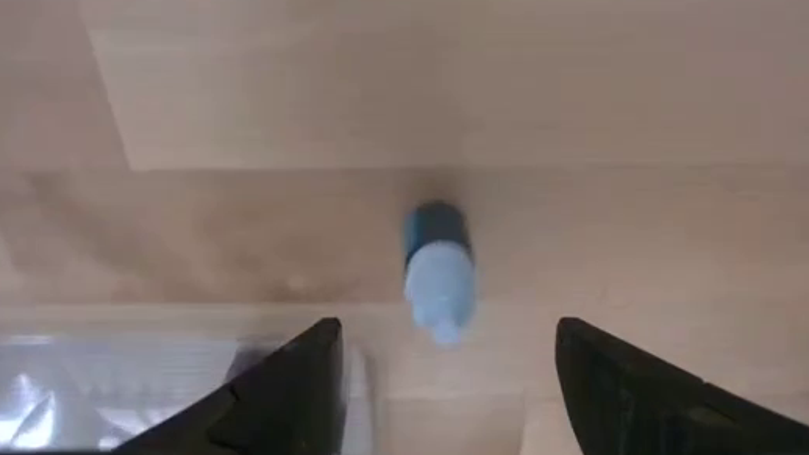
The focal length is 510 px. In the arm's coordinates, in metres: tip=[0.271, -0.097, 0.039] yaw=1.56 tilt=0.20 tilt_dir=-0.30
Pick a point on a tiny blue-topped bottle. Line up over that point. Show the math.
Tiny blue-topped bottle: pixel (436, 271)
Spot straight below the gripper: (458, 297)
Offset right in the picture ≈ -0.005 m
Offset up in the picture ≈ 0.004 m
Picture right, in the arm's axes = (cos(yaw), sin(yaw)) = (cos(1.56), sin(1.56)) = (0.011, 1.000)
Picture up, in the arm's axes = (-sin(yaw), cos(yaw)) = (-1.000, 0.011)
Move = offset right × picture right + offset up × picture up = -0.005 × (0.011, 1.000) + 0.004 × (-1.000, 0.011) = (-0.004, -0.005) m
Goal = tip + move = (0.271, -0.097) + (-0.004, -0.005) = (0.267, -0.102) m
Length of the move = √((-0.004)² + (-0.005)²) = 0.006 m
Lined up already (within 0.02 m)? 0.006 < 0.02, so yes
